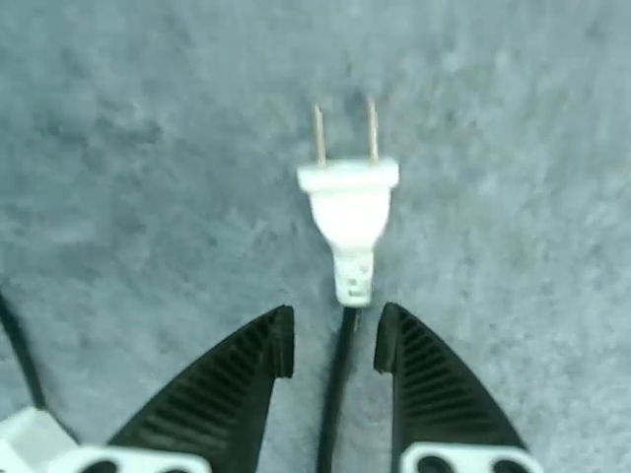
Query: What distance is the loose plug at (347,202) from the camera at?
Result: Roughly 10.8 cm from the viewpoint.
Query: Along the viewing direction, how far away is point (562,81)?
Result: Somewhere near 10.3 cm.
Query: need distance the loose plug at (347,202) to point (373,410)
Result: I get 7.3 cm.
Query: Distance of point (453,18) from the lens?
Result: That's 9.9 cm.
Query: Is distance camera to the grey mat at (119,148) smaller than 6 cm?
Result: No.
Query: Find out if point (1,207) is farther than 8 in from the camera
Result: No.
